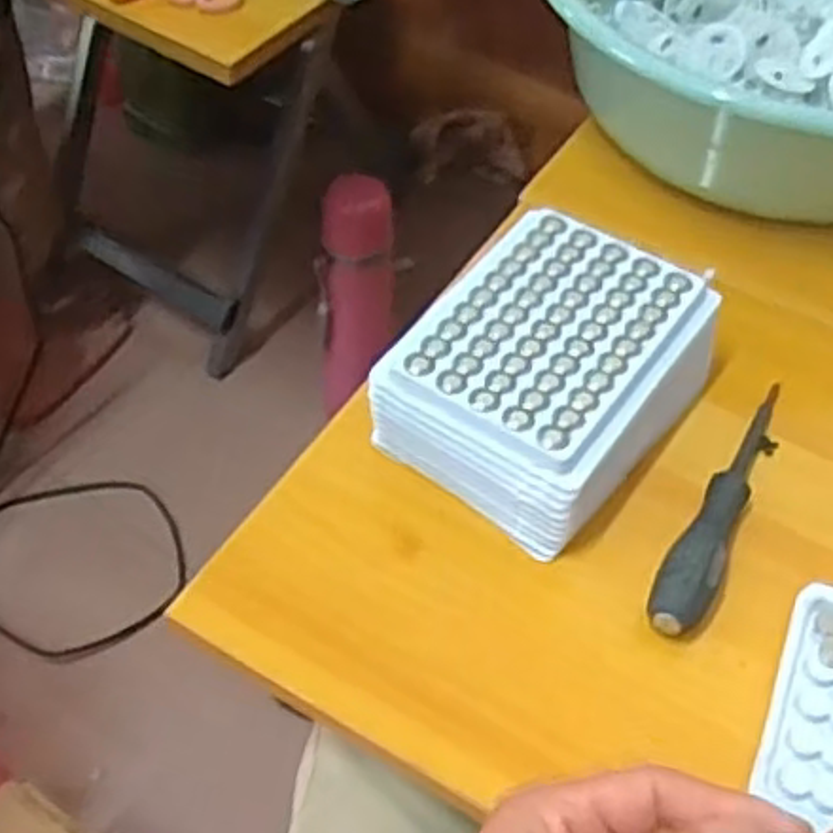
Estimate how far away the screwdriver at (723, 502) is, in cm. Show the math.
Edges: (777, 383), (665, 636)
True span across the line of sight ≈ 11.4 cm
Span in pixels = √((777 - 665)² + (636 - 383)²) = 277 px
Focal length ≈ 1080 px
Distance from the camera = focal length · true span / span in pixels = 1080 · 11.4 / 277 = 44.4 cm
